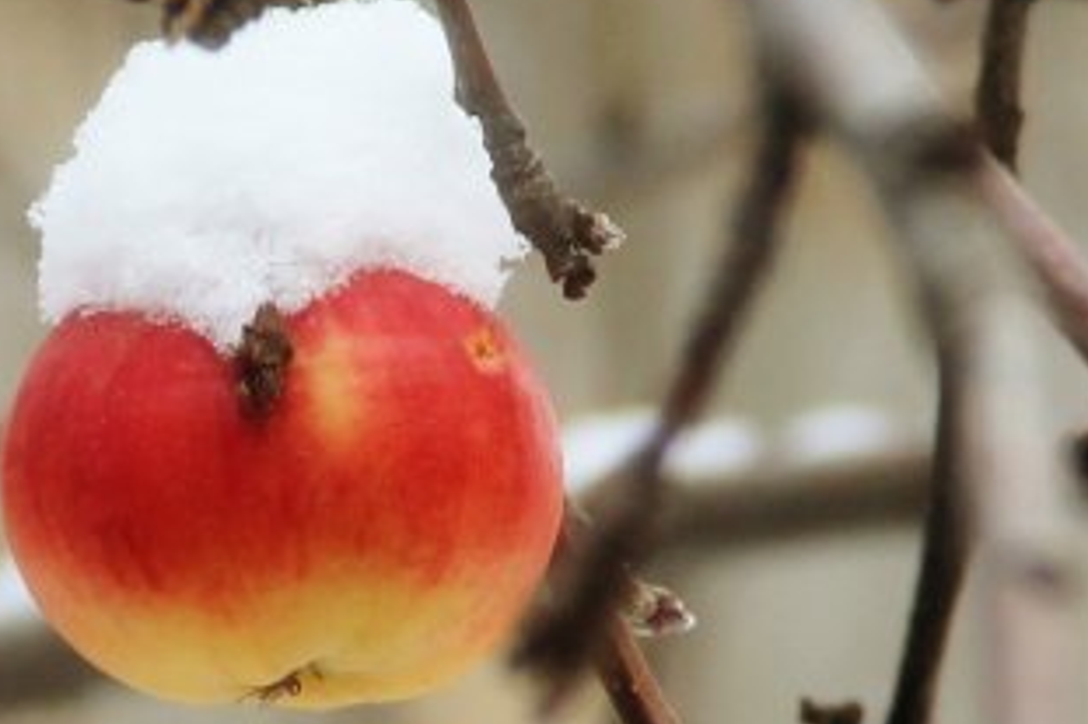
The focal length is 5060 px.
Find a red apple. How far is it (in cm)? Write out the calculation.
Position in the image: (288, 494)
Edges: (1, 515), (561, 480)
Size in pixels = √((561 − 1)² + (515 − 480)²) = 561 px
True size ≈ 5.9 cm
Distance from the camera = focal length × true size ÷ size in pixels = 5060 × 5.9 ÷ 561 = 53.2 cm
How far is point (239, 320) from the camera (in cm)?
53.3
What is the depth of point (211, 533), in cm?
53.2
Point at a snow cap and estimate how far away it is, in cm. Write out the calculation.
Position in the image: (274, 173)
Edges: (33, 225), (477, 131)
Size in pixels = √((477 − 33)² + (225 − 131)²) = 454 px
True size ≈ 4.8 cm
Distance from the camera = focal length × true size ÷ size in pixels = 5060 × 4.8 ÷ 454 = 53.5 cm
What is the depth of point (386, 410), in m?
0.54
